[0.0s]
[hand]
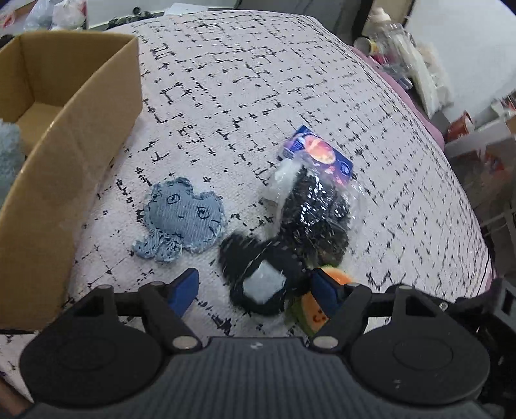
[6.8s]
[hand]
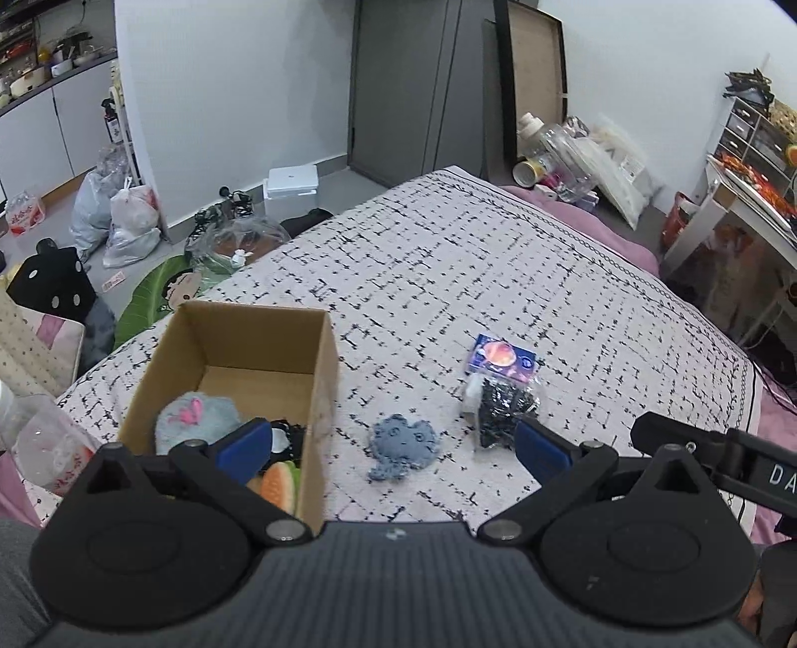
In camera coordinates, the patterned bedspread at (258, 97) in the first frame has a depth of 25.5 centimetres.
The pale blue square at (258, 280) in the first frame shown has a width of 2.4 centimetres.
